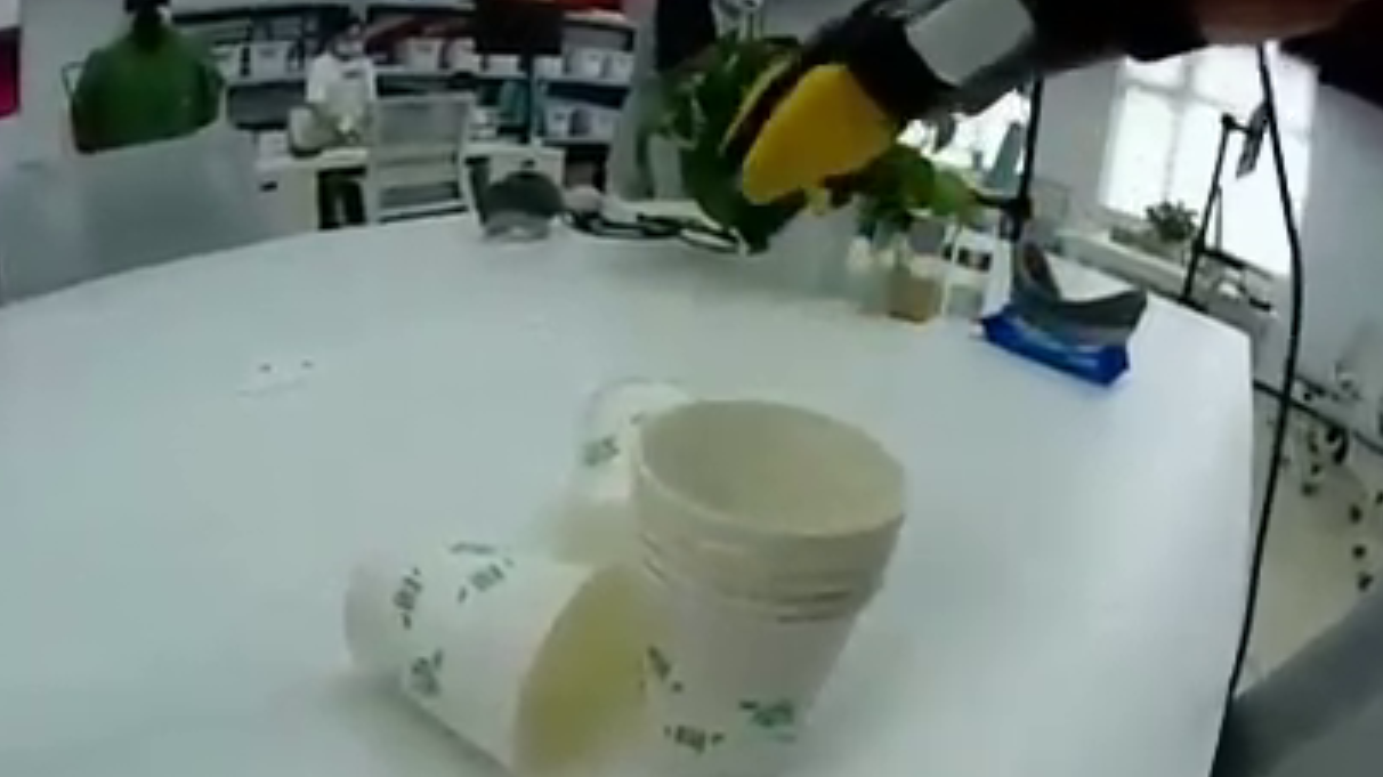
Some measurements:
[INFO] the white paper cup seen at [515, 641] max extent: 0.09 m
